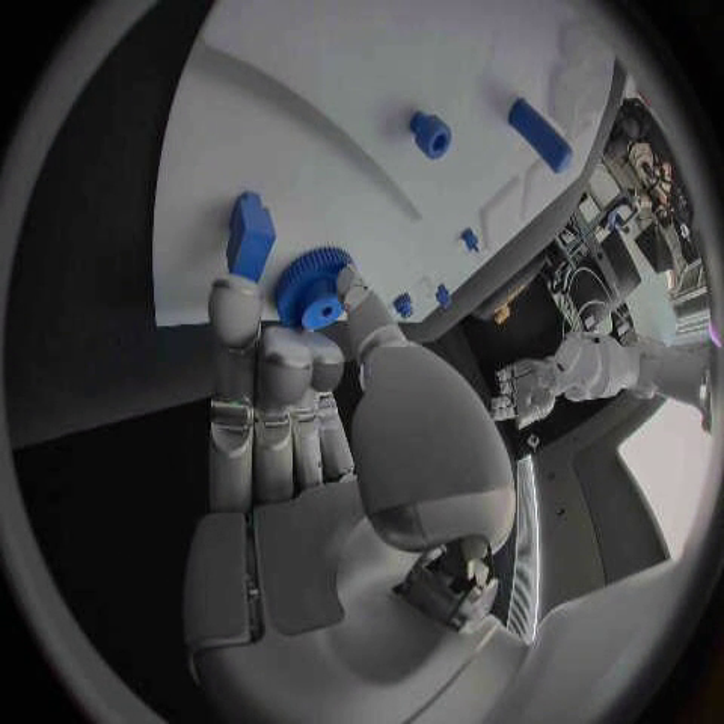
From the camera's point of view, is the point at [195, 388] more than 9 cm away? Format: JSON -> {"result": true}
Let me know the depth of the point at [539, 344]. [centimeters] Format: JSON -> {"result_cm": 187.0}
From where the camera sits, does the point at [397, 151] lie nearer than the point at [175, 389]? Format: JSON -> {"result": true}
Tell me the distance from the viewpoint to the point at [266, 273]. [centimeters] Format: JSON -> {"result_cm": 11.3}
quick q: the point at [195, 217] under 20 cm from the cam? Format: JSON -> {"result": true}
From where this photo was taken, how far away is the point at [506, 311] (centimeters)? Format: JSON -> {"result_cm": 166.5}
